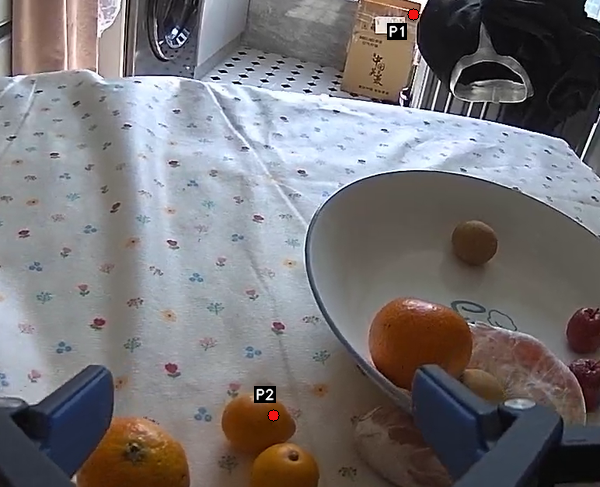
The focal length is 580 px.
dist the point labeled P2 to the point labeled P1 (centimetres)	242.2
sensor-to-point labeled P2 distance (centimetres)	21.5
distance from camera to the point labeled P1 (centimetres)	233.5
